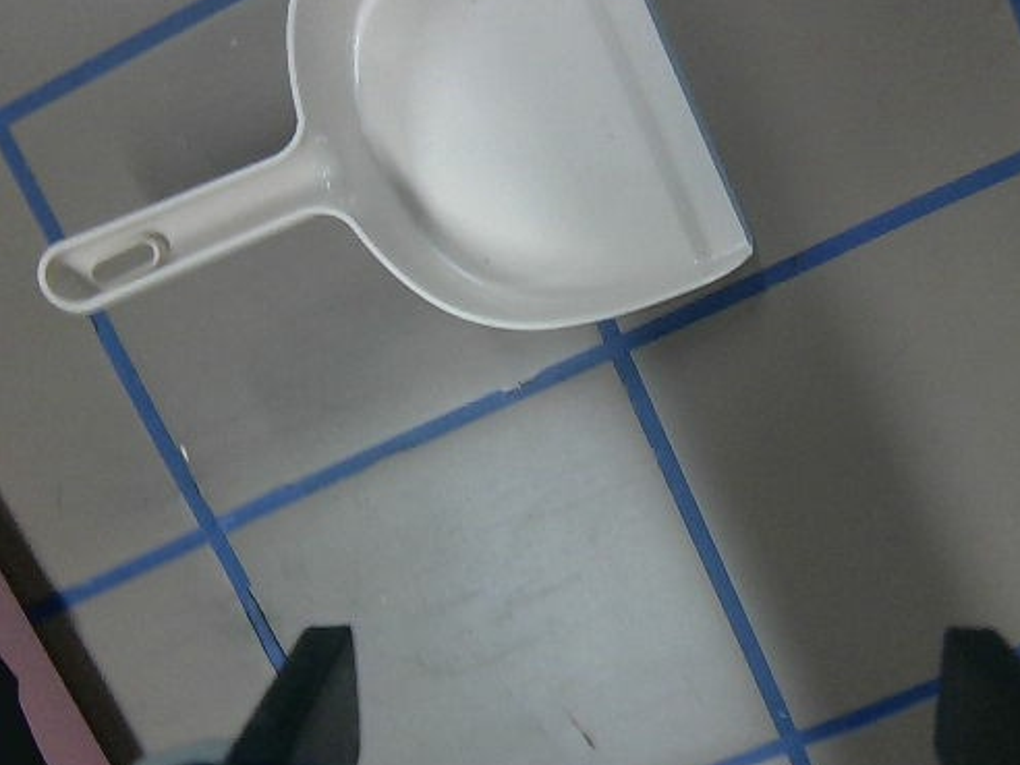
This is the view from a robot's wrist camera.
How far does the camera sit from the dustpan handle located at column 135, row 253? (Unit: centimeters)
49.9
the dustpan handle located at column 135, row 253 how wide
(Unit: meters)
0.034
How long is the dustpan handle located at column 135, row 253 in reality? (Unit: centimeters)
15.1
